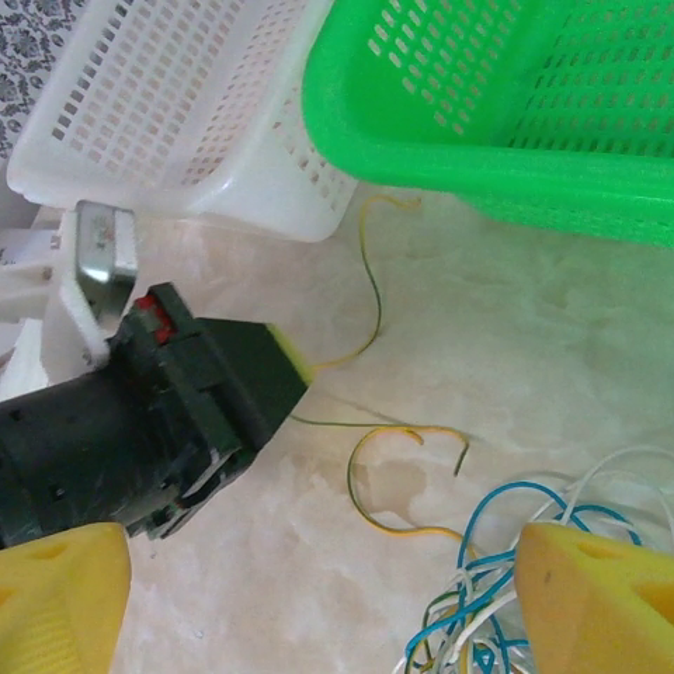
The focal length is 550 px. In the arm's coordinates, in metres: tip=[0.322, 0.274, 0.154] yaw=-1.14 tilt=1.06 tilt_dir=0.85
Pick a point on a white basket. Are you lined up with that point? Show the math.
White basket: at (169, 111)
Where the gripper would land if lowered straight down: (555, 586)
Gap right in the image ≈ -0.213 m
Gap up in the image ≈ 0.348 m
Image right, in the arm's axes = (cos(yaw), sin(yaw)) = (cos(-1.14), sin(-1.14)) = (0.418, -0.909)
Image up, in the arm's axes = (-sin(yaw), cos(yaw)) = (0.909, 0.418)
Move = gap right × image right + gap up × image up = -0.213 × (0.418, -0.909) + 0.348 × (0.909, 0.418) = (0.227, 0.339) m
Target = tip + move = (0.322, 0.274) + (0.227, 0.339) = (0.549, 0.613) m
Distance to move = √(0.227² + 0.339²) = 0.408 m
Lined up (within 0.02 m)? 0.408 ≥ 0.02, so no
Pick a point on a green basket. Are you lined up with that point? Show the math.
Green basket: at (608, 118)
Where the gripper would land if lowered straight down: (555, 586)
Gap right in the image ≈ 0.062 m
Gap up in the image ≈ 0.186 m
Image right, in the arm's axes = (cos(yaw), sin(yaw)) = (cos(-1.14), sin(-1.14)) = (0.418, -0.909)
Image up, in the arm's axes = (-sin(yaw), cos(yaw)) = (0.909, 0.418)
Move = gap right × image right + gap up × image up = 0.062 × (0.418, -0.909) + 0.186 × (0.909, 0.418) = (0.195, 0.021) m
Target = tip + move = (0.322, 0.274) + (0.195, 0.021) = (0.517, 0.295) m
Distance to move = √(0.195² + 0.021²) = 0.196 m
Lined up (within 0.02 m)? 0.196 ≥ 0.02, so no
